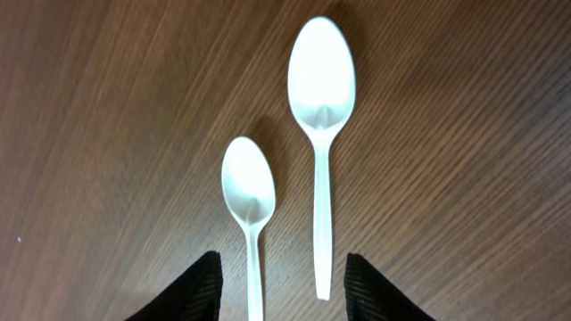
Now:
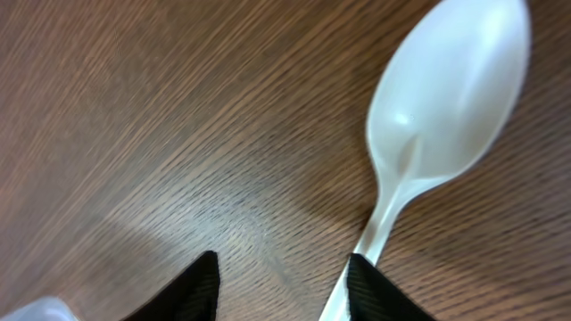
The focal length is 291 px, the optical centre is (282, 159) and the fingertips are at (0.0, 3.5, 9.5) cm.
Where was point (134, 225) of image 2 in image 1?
[138, 289]
